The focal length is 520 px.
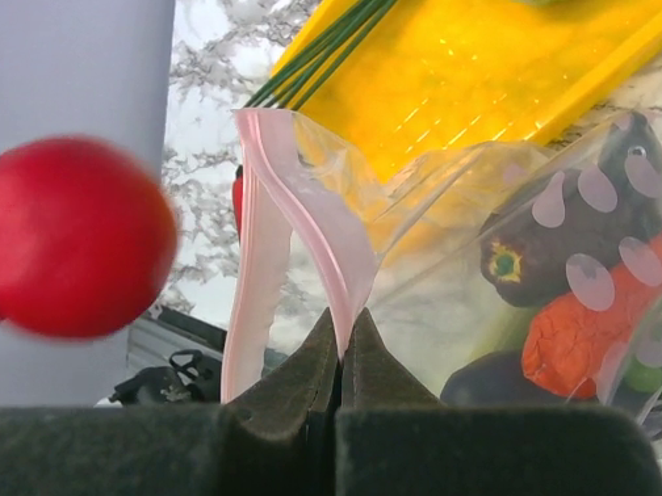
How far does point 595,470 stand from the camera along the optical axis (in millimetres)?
30

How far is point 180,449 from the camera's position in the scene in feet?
0.107

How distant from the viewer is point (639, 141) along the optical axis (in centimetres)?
25.8

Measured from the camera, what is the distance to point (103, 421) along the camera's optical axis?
3.4 cm

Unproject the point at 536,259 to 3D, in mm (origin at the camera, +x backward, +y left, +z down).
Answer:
(-229, -94, 5)

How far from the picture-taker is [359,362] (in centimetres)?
9.9

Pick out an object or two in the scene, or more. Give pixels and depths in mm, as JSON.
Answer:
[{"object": "red chili", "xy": [598, 312], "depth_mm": 222}]

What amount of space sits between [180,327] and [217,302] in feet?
0.344

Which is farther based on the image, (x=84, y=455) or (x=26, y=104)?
(x=26, y=104)

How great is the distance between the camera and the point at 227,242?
0.691 m

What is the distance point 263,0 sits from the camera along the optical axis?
2.119ft

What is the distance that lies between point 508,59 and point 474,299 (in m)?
0.276

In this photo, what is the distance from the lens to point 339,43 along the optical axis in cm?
50.1

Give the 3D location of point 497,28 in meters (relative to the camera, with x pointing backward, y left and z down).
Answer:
(-0.429, -0.142, -0.188)

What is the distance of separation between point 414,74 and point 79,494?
499mm

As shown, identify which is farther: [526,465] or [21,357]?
[21,357]

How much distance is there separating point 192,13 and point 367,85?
367 mm

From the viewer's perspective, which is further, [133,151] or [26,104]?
[133,151]
